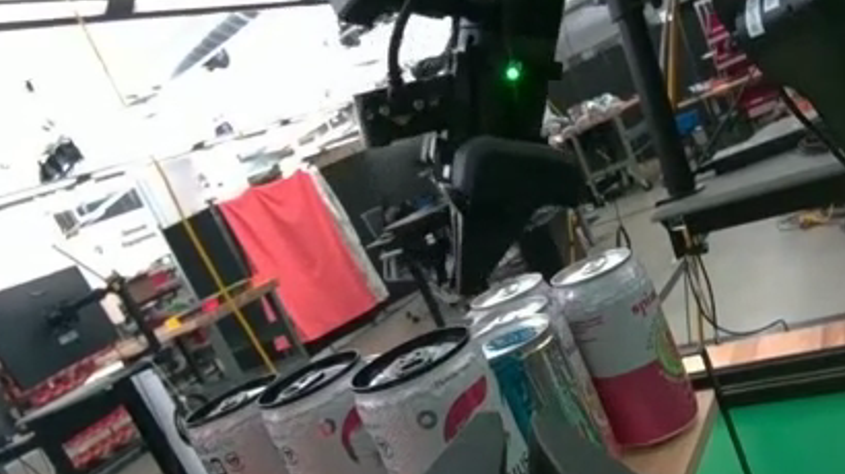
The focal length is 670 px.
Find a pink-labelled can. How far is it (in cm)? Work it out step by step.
Position in the image: (606, 295)
Edge pixels: (590, 256), (667, 440)
Apparent span = √((667 - 590)² + (440 - 256)²) = 199 px
True span ≈ 12.9 cm
Depth = focal length · true span / apparent span = 670 · 12.9 / 199 = 43.4 cm
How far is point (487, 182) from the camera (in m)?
0.318
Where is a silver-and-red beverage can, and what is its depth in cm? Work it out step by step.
Position in the image: (423, 390)
Edge pixels: (371, 434), (488, 373)
Apparent span = √((488 - 371)² + (434 - 373)²) = 132 px
True span ≈ 5.2 cm
Depth = focal length · true span / apparent span = 670 · 5.2 / 132 = 26.4 cm
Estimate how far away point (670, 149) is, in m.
1.168
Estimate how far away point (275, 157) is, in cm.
530.7
